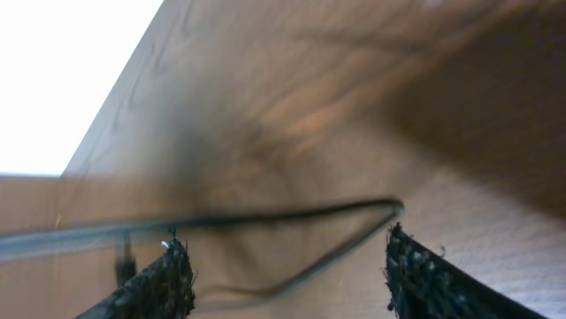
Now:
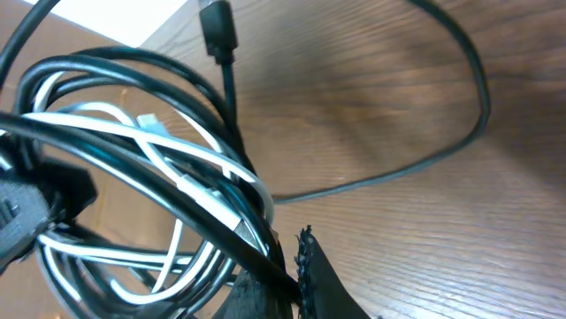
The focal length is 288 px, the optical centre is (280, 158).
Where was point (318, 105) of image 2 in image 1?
[193, 193]
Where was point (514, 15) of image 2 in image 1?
[275, 101]
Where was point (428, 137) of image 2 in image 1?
[258, 201]
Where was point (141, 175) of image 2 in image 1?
moved
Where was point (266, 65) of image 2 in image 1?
[154, 169]
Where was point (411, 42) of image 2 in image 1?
[232, 130]
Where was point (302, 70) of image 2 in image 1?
[177, 167]
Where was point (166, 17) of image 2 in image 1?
[79, 142]
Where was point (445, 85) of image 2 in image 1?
[256, 158]
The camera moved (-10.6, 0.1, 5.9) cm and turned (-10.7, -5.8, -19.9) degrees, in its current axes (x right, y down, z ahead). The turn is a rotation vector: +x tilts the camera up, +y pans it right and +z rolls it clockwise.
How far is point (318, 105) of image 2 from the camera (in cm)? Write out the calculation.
Match in image 1: (193, 193)
Lens distortion: small
With the camera's turn undone = (193, 193) rotated by (10.7, 5.8, 19.9) degrees = (226, 114)
Disparity in x = 226 − 318 = -92 px
Pixels from centre = 226 − 280 = -54 px
Depth = (focal length × move right − pixels from centre × move ahead) / disparity = (288 × (-10.6) − (-54) × 5.9) / (-92) = (-3052.8 − (-318.6)) / (-92) = -2734.2 / (-92) = 29.7 cm
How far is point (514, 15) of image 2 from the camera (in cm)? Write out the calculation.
Match in image 1: (275, 101)
Lens distortion: small
With the camera's turn undone = (275, 101) rotated by (10.7, 5.8, 19.9) degrees = (335, 50)
Disparity in x = 335 − 514 = -179 px
Pixels from centre = 335 − 280 = 55 px
Depth = (focal length × move right − pixels from centre × move ahead) / disparity = (288 × (-10.6) − 55 × 5.9) / (-179) = (-3052.8 − 324.5) / (-179) = -3377.3 / (-179) = 18.9 cm
